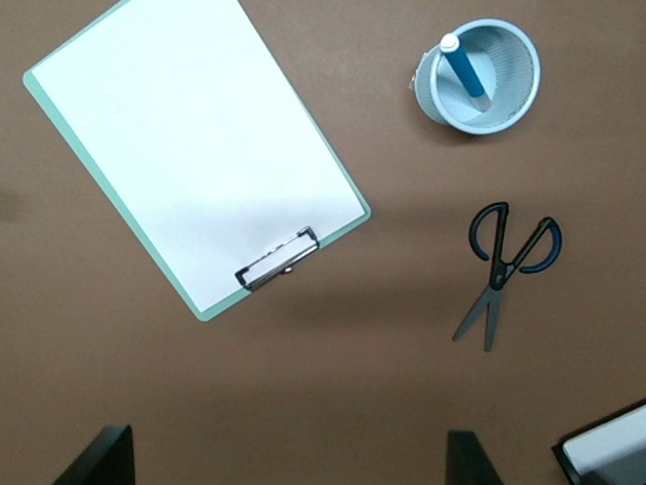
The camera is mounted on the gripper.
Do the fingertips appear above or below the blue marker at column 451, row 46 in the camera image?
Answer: The fingertips appear below the blue marker at column 451, row 46 in the camera image.
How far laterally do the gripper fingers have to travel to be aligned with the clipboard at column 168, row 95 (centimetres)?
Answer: That's 14.6 centimeters to the left.
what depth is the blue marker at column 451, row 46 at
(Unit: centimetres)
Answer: That's 40.6 centimeters.
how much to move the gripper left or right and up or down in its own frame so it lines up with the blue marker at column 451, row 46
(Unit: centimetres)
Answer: Go 10.6 centimeters to the right and 18.5 centimeters up.
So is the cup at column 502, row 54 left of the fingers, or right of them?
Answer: For the cup at column 502, row 54, it's right.
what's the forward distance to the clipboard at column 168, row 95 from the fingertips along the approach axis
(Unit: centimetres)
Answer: 38.8 centimeters ahead.
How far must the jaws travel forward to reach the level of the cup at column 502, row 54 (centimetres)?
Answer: The cup at column 502, row 54 is 33.6 centimeters ahead.
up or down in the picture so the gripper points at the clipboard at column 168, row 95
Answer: Direction: up.
